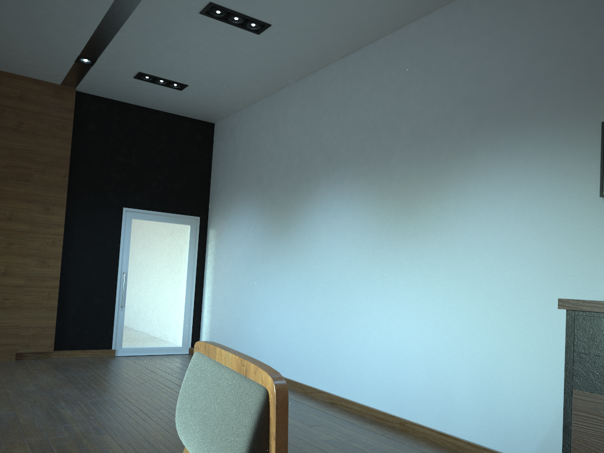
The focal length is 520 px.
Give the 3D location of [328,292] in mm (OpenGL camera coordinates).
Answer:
(288, -453, -5607)

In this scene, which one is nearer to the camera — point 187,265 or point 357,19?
point 357,19

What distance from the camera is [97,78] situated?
22.3 feet

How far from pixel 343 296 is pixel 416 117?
1.90 m

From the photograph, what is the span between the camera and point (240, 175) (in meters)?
7.56

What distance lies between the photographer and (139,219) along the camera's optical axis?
7.78 m

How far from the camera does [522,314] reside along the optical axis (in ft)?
12.2

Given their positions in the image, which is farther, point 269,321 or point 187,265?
point 187,265

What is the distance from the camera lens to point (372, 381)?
4.93m

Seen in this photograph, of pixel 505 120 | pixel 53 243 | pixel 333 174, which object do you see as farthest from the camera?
pixel 53 243

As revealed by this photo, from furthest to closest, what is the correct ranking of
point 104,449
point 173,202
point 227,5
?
point 173,202 > point 227,5 > point 104,449

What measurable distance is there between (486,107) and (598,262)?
1.50 m

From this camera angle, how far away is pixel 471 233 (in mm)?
4134

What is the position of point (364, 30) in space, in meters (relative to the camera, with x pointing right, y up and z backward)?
(0.61, 2.14, -5.10)

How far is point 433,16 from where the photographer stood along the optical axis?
4663 mm

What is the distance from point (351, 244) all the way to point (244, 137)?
9.94ft

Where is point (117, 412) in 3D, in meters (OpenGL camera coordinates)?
(-1.62, -1.42, -4.58)

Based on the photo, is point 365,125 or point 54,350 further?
point 54,350

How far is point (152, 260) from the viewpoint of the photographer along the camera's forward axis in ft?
26.0

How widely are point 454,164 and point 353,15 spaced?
1.73m

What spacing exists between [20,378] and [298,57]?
4.66 m

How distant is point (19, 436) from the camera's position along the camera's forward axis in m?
3.78

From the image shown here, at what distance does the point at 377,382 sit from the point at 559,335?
185cm
